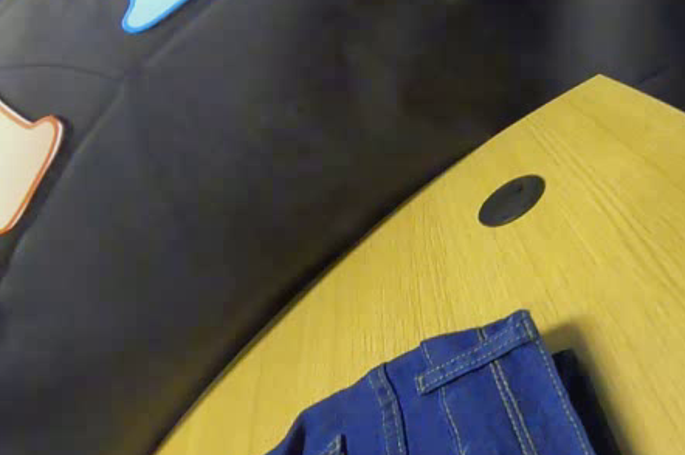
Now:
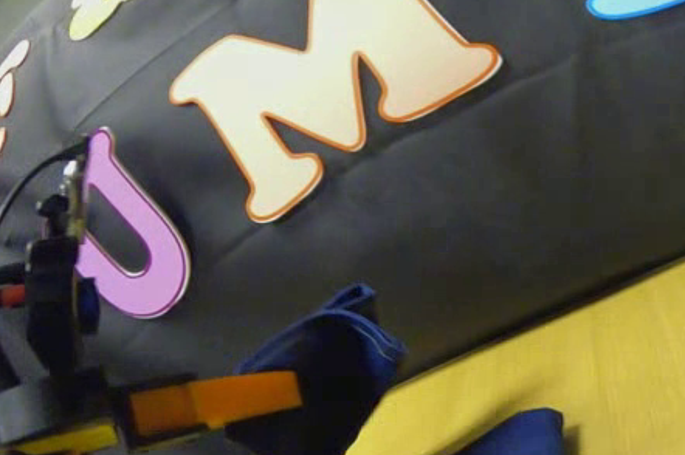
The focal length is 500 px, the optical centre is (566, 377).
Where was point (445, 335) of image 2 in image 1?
[150, 408]
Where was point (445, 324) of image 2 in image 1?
[144, 399]
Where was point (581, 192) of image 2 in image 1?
[180, 231]
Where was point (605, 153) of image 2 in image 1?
[184, 179]
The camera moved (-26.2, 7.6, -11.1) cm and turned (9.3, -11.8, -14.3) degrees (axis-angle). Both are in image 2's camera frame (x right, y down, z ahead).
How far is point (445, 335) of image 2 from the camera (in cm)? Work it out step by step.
In image 1: (150, 408)
Lens distortion: too large to triangulate
Depth ≈ 67.7 cm
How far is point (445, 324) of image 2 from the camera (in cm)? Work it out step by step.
In image 1: (144, 399)
Lens distortion: too large to triangulate
Depth ≈ 66.4 cm
